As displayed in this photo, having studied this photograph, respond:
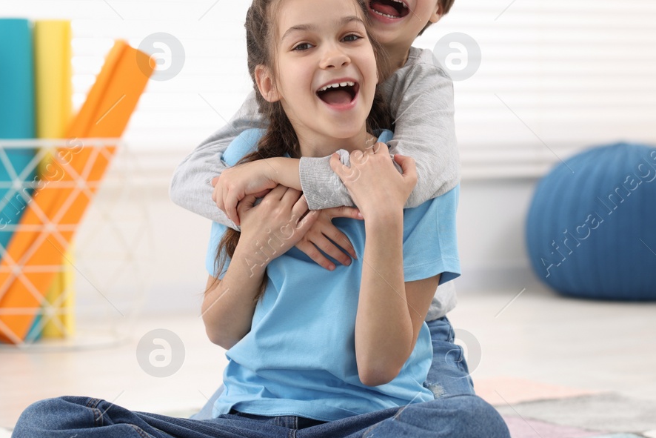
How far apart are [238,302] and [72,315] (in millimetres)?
2999

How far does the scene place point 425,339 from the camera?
2626 millimetres

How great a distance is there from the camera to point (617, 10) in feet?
25.6

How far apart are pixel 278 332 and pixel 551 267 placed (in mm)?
4469

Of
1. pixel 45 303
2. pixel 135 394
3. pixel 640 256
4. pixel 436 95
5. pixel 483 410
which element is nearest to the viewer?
pixel 483 410

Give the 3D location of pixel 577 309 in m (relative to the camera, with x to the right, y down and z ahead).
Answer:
(0.63, 0.23, 6.49)

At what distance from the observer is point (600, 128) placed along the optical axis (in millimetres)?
7763

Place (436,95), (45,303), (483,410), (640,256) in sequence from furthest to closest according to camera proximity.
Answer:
(640,256) > (45,303) > (436,95) > (483,410)

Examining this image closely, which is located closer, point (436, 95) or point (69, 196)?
point (436, 95)

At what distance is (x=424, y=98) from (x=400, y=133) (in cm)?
9

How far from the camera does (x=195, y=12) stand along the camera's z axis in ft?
20.7

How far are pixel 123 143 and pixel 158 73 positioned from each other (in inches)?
25.1

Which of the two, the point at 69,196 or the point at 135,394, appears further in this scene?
the point at 69,196

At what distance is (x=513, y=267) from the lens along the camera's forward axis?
7.41m

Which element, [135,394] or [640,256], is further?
[640,256]

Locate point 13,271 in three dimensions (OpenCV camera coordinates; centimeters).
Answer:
(-64, 11, 524)

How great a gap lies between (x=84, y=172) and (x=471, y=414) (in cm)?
328

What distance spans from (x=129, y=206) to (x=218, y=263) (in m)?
3.60

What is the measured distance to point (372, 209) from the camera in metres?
2.29

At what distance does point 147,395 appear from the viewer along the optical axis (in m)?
4.21

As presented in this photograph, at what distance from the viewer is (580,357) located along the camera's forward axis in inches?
197

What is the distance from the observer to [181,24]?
6.30 metres

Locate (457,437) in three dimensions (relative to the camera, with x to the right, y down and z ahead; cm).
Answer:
(11, 19, 220)
